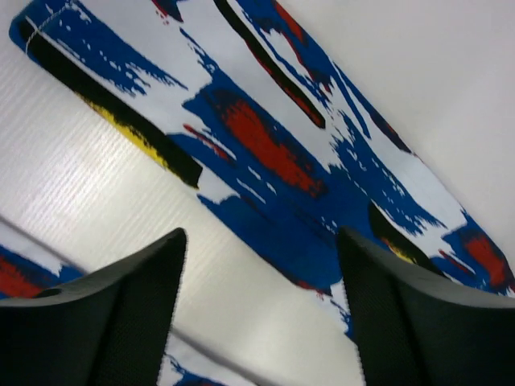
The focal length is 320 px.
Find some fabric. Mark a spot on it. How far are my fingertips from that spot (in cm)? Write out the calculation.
Where the fingertips would meet: at (258, 233), depth ~ 14.9 cm
Fabric: at (219, 86), depth ~ 24.0 cm
Ahead = object depth - fingertip depth = 24.0 - 14.9 = 9.1 cm
Right of the fingertips ~ -3.1 cm
Down from the fingertips ~ -10.1 cm
Straight-line distance = sqrt(ahead**2 + right**2 + down**2) = sqrt(9.1**2 + (-3.1)**2 + (-10.1)**2) = 13.9 cm
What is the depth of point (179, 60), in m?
0.230
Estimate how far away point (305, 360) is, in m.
0.326
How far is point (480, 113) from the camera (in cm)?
31.4
